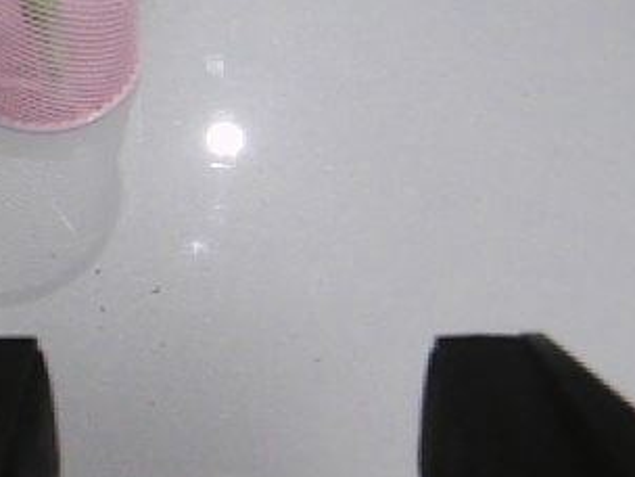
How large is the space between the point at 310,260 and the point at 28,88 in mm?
128

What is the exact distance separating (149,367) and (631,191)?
21.1cm

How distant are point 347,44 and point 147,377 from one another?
0.574 feet

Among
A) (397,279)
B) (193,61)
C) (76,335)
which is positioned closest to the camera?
(76,335)

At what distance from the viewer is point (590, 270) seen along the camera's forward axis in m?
0.419

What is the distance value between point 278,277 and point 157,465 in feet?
0.275

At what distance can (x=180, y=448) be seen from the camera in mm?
363

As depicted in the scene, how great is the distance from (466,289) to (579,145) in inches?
3.47

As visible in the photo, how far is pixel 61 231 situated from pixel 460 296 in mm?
155

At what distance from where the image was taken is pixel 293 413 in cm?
37.5

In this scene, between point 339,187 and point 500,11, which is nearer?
point 339,187

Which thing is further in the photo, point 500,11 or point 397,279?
point 500,11

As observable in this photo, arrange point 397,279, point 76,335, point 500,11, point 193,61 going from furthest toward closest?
point 500,11 > point 193,61 > point 397,279 > point 76,335

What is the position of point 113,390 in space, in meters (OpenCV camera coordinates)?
(-0.073, 0.054, 0.368)

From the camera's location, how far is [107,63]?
1.283ft

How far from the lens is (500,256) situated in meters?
0.417

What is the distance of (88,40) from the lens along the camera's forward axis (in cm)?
36.9

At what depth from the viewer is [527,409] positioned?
0.101 m

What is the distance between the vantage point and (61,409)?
36.2 cm

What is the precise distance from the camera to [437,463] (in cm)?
11.4

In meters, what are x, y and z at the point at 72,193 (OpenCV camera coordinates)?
(-0.097, -0.017, 0.400)

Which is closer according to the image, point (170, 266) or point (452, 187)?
point (170, 266)

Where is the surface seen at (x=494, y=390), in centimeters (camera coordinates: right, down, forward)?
(1.7, 1.4, 10.4)
